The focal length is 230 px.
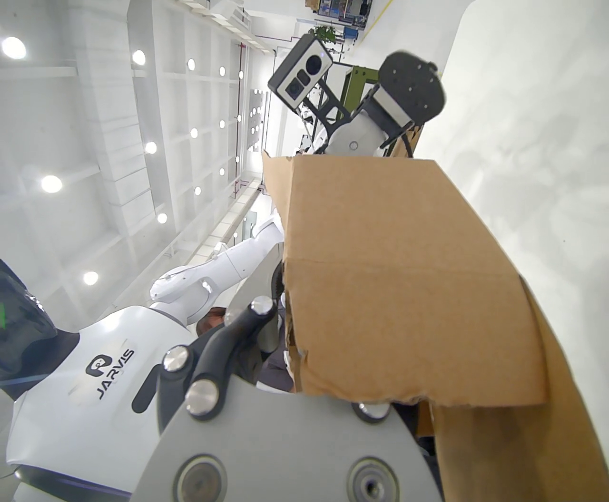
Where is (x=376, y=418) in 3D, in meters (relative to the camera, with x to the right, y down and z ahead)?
(0.018, 0.041, 0.048)

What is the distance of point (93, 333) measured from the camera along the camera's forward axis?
0.355m

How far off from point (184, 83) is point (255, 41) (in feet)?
8.002

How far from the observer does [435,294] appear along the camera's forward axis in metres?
0.063

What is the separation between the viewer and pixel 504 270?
66 mm

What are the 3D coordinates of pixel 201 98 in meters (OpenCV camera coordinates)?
(-2.358, -3.394, 5.372)

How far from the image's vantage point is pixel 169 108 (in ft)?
14.807

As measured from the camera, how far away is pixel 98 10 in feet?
9.240

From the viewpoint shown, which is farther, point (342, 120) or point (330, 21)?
point (330, 21)

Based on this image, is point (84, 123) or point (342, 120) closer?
point (342, 120)

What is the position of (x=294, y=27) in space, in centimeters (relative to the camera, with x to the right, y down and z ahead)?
(-8.7, -511.8, 524.4)

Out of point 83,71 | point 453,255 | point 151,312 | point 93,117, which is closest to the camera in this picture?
point 453,255

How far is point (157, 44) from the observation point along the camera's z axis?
3787mm

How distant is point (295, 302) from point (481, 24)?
1.874 feet

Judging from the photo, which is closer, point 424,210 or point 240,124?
point 424,210

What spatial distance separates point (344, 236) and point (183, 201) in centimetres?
635.0

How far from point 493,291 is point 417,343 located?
0.098ft

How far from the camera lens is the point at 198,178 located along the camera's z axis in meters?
5.956

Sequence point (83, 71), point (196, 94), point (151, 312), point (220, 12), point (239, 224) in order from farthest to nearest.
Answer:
point (239, 224) → point (196, 94) → point (220, 12) → point (83, 71) → point (151, 312)

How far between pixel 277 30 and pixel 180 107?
3.269m

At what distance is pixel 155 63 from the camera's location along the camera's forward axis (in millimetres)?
3846

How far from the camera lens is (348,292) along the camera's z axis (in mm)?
63

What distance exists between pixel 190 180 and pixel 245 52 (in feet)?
13.873
